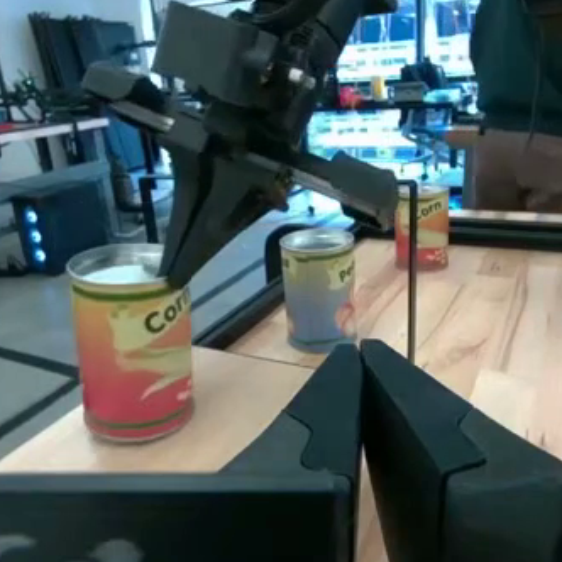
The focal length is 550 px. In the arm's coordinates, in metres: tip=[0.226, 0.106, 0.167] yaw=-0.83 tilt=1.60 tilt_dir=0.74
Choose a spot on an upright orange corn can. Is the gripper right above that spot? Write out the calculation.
Upright orange corn can: at (132, 349)
Where the gripper would land: below the picture
Offset right in the picture ≈ -0.118 m
Offset up in the picture ≈ 0.192 m
Picture right, in the arm's axes = (cos(yaw), sin(yaw)) = (cos(-0.83), sin(-0.83)) = (0.675, -0.738)
Picture up, in the arm's axes = (-sin(yaw), cos(yaw)) = (0.738, 0.675)
Move = offset right × picture right + offset up × picture up = -0.118 × (0.675, -0.738) + 0.192 × (0.738, 0.675) = (0.062, 0.217) m
Goal = tip + move = (0.226, 0.106) + (0.062, 0.217) = (0.288, 0.323) m
Distance to move = √(0.062² + 0.217²) = 0.226 m
Lined up (within 0.02 m)? 0.226 ≥ 0.02, so no
